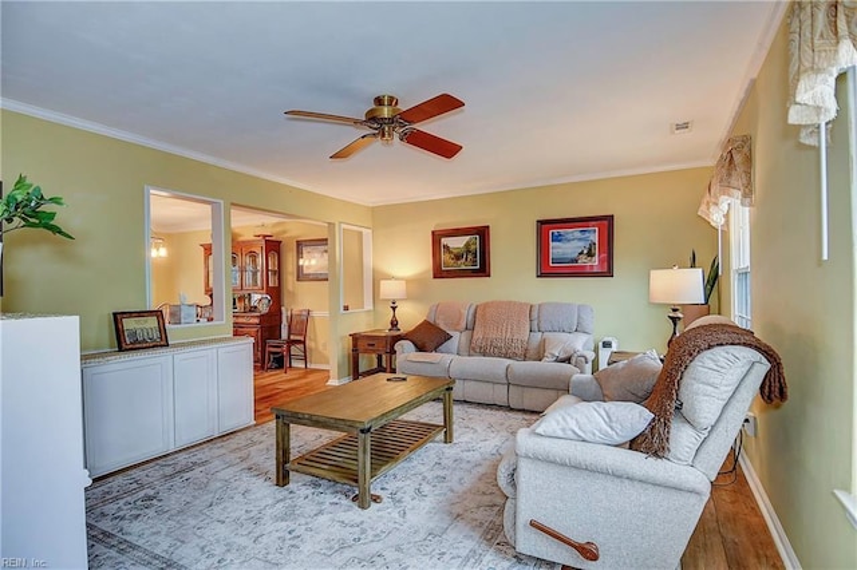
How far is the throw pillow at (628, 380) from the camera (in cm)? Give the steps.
Edges: (600, 390), (662, 366)
Physical span ≈ 37.1 cm
Apparent span = √((662 - 600)² + (390 - 366)²) = 66 px
Focal length ≈ 440 px
Distance = focal length × physical span / apparent span = 440 × 37.1 / 66 = 247.3 cm
